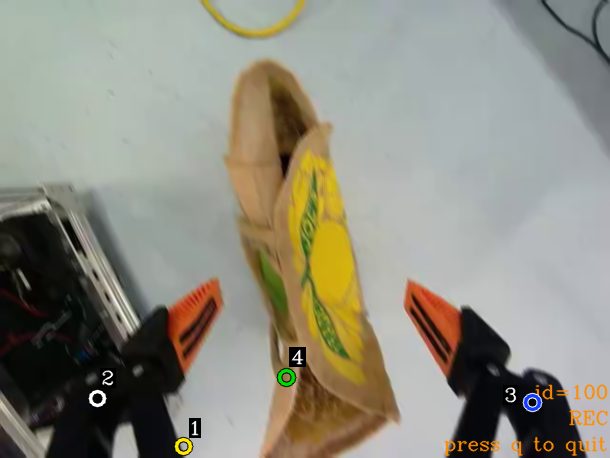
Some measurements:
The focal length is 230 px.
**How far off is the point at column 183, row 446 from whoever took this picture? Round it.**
66 centimetres

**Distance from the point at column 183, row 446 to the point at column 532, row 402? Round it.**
92 centimetres

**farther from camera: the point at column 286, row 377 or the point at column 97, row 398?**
The point at column 286, row 377

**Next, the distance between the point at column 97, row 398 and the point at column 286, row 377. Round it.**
23 centimetres

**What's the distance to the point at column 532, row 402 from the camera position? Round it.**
9 centimetres

